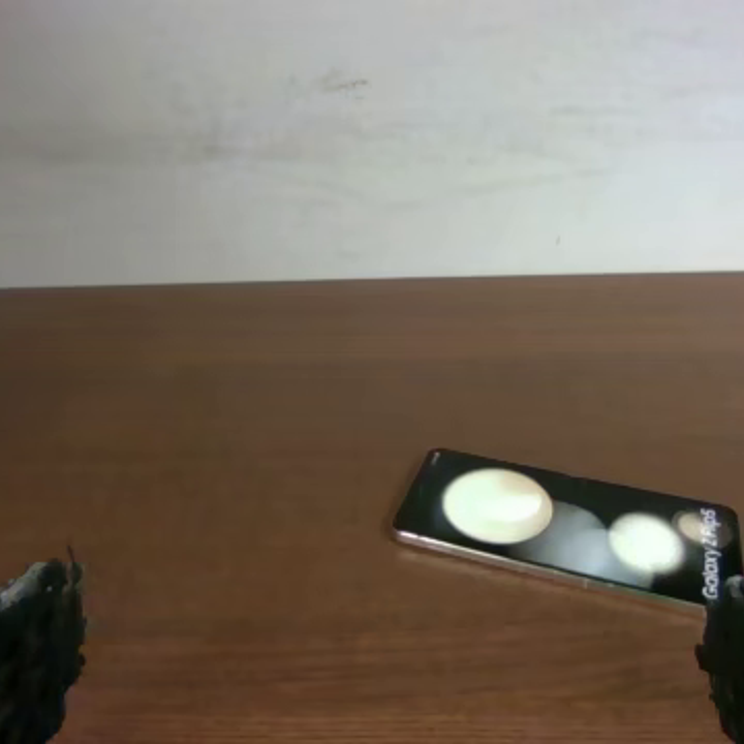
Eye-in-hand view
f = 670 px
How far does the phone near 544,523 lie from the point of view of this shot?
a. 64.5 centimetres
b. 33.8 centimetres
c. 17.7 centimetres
b.
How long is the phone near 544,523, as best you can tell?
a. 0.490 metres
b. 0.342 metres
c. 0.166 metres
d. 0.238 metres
c.
